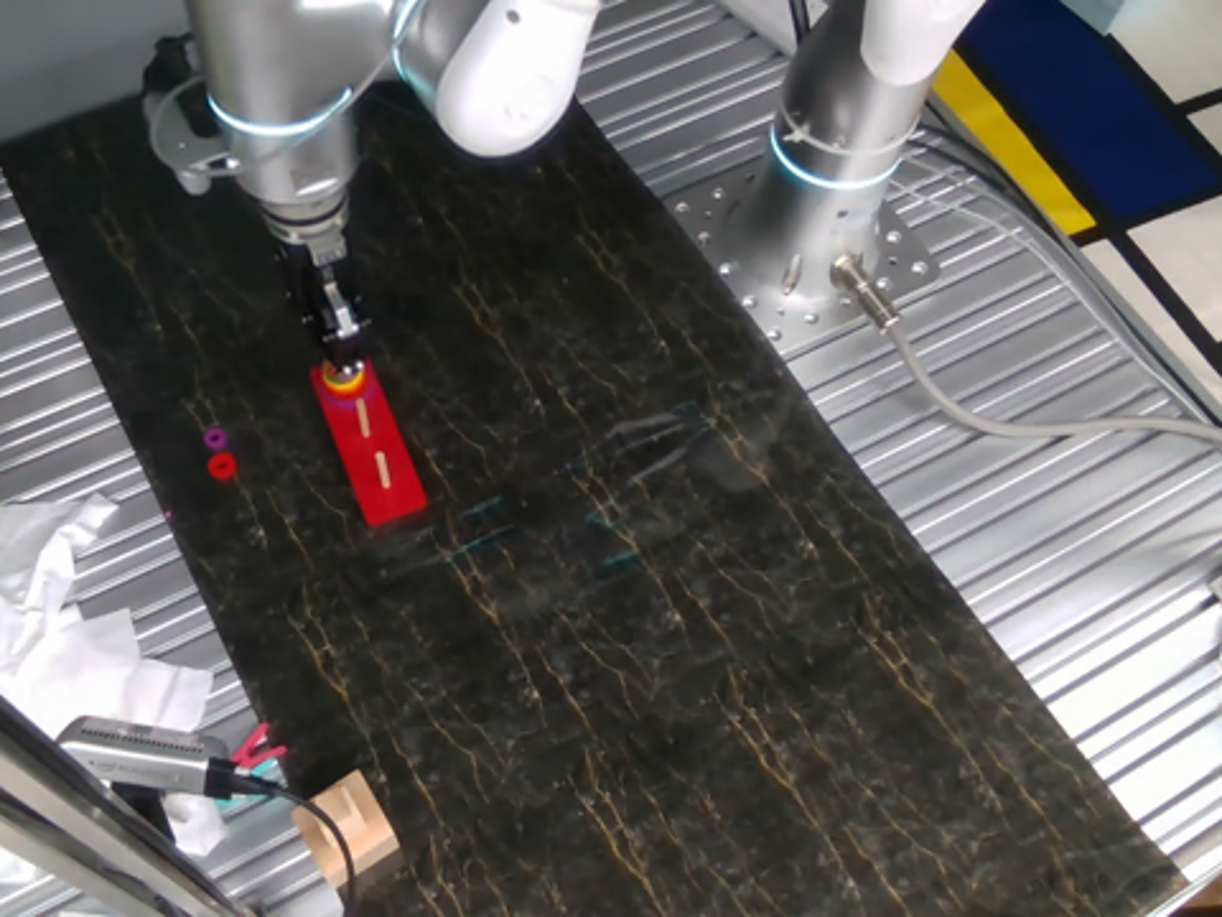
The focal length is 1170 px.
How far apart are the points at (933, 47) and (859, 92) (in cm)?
6.7
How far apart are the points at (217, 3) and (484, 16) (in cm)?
16.6
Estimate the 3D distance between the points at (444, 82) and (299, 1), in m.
0.103
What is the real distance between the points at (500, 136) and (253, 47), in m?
0.166
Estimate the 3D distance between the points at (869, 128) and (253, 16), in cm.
54.3
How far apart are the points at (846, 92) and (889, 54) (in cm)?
5.8
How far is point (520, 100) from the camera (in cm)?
74.0
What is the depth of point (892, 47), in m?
0.921
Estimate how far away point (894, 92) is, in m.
0.977
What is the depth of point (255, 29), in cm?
73.4
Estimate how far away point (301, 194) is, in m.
0.859
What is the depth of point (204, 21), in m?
0.739
